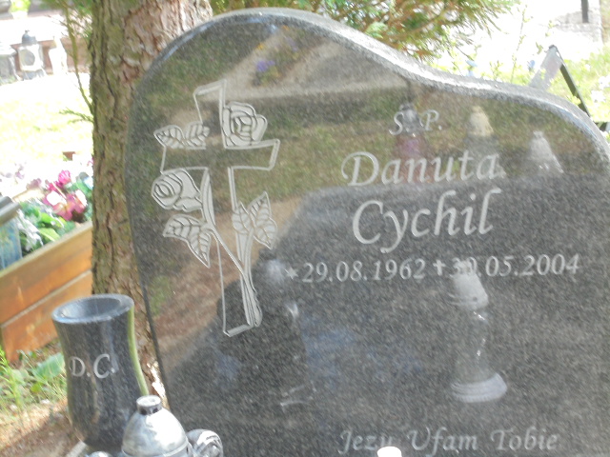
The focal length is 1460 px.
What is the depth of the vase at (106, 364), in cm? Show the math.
Edge pixels: (90, 296), (116, 453)
Real size ≈ 27.2 cm
Apparent size = √((116 − 90)² + (453 − 296)²) = 159 px
Depth = focal length × real size ÷ apparent size = 1460 × 27.2 ÷ 159 = 249.8 cm
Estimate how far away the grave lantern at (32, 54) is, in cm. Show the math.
Edge pixels: (26, 29), (33, 78)
Real size ≈ 29.6 cm
Apparent size = √((33 − 26)² + (78 − 29)²) = 49 px
Depth = focal length × real size ÷ apparent size = 1460 × 29.6 ÷ 49 = 882.0 cm
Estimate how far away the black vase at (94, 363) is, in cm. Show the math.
Edge pixels: (90, 296), (116, 453)
Real size ≈ 27.2 cm
Apparent size = √((116 − 90)² + (453 − 296)²) = 159 px
Depth = focal length × real size ÷ apparent size = 1460 × 27.2 ÷ 159 = 249.8 cm
